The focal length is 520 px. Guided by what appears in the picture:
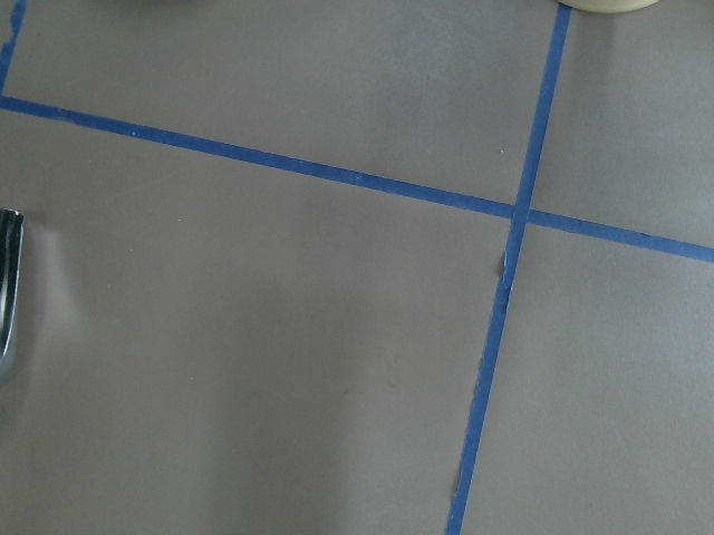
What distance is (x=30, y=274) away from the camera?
37.6cm

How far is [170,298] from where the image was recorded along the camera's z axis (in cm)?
37.1

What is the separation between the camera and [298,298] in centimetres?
36.7

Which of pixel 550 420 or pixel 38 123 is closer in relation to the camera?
pixel 550 420

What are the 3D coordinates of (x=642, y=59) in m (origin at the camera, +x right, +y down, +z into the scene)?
(0.202, -0.147, 0.367)

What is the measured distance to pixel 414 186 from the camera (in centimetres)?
36.8

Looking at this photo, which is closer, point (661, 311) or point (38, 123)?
point (661, 311)

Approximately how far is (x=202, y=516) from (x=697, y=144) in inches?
17.15

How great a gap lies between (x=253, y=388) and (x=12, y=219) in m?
0.216

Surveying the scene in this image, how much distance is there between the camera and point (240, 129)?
37.6cm

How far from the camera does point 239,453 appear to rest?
1.189 ft

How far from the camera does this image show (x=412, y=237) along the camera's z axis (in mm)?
366

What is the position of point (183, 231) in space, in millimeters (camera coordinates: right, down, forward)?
(-126, -25, 373)

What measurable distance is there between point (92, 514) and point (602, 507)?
356 mm

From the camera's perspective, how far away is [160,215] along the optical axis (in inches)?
14.74

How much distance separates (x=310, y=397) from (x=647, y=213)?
0.269 metres

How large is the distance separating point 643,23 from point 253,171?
0.299 m

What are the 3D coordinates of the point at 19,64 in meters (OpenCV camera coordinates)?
(-0.255, -0.152, 0.386)

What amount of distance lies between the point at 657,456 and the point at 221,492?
0.302 meters

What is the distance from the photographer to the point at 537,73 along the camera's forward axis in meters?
0.369
